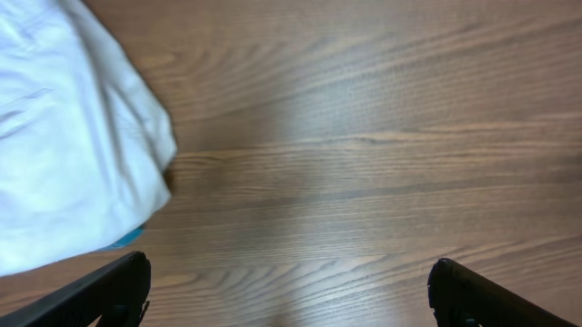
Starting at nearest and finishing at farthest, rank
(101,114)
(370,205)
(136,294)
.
(136,294), (101,114), (370,205)

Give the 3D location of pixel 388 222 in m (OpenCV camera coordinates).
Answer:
(0.127, 0.077, 0.387)

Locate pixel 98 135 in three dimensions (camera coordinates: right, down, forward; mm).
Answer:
(-195, -29, 295)

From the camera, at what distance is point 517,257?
0.40 m

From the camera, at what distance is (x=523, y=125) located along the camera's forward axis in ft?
1.23

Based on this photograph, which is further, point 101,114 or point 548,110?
point 548,110

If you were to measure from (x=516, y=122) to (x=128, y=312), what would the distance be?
45.3 centimetres

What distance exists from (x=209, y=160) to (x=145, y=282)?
28.9 centimetres

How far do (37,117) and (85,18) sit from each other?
0.391ft

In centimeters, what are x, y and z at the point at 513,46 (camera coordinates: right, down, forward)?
(27.5, -14.7, 36.3)

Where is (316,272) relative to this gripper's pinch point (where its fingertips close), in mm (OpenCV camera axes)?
(34, 110, 298)

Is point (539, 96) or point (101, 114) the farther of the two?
point (539, 96)

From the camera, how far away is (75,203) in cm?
30.1

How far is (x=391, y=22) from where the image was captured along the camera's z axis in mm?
356

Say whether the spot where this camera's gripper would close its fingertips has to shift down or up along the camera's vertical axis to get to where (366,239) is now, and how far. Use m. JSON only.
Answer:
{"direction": "down", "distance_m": 0.065}

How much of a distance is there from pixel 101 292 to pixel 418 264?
1.323ft

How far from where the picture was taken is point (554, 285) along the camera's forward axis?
15.87 inches

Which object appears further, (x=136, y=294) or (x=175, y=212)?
(x=175, y=212)

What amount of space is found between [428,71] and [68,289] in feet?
1.30

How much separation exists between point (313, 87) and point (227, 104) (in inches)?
4.23

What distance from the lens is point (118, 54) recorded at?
332 mm

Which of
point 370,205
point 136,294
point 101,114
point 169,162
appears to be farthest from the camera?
point 370,205

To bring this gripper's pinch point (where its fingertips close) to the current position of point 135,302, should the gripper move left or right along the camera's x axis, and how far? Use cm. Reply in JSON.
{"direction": "left", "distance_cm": 4.6}

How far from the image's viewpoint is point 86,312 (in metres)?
0.07

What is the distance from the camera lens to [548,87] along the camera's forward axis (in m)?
0.37

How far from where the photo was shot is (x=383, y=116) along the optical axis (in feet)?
1.22

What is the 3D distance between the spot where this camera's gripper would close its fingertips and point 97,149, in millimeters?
283
